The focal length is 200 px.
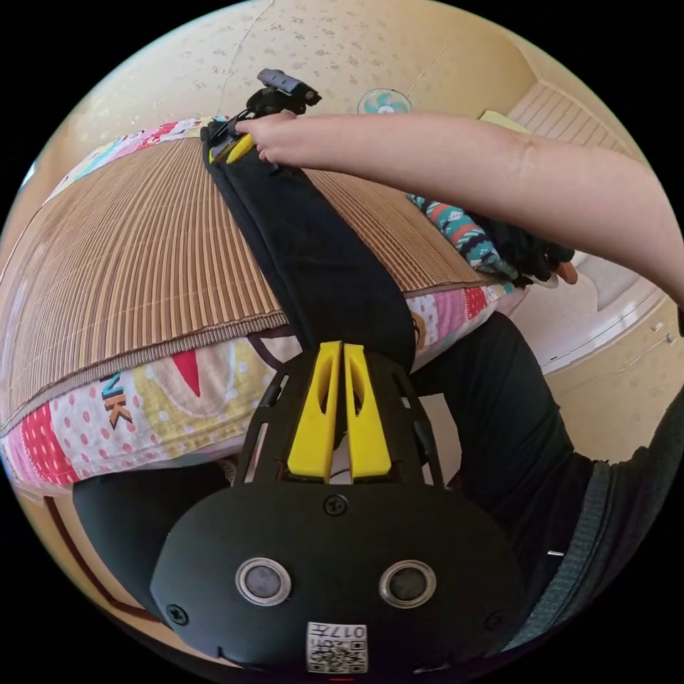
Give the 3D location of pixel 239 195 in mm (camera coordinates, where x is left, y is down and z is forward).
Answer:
(175, -256, 246)

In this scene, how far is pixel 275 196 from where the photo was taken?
0.275 meters

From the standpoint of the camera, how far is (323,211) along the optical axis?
302 mm

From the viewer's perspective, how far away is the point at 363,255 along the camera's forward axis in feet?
0.929

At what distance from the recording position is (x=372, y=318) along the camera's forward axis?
0.835ft

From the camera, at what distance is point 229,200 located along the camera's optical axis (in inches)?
9.80

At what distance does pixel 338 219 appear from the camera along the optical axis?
0.305 metres

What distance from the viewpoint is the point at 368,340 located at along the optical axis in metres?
0.245

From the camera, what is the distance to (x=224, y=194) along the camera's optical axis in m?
0.259

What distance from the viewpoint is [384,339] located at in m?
0.260
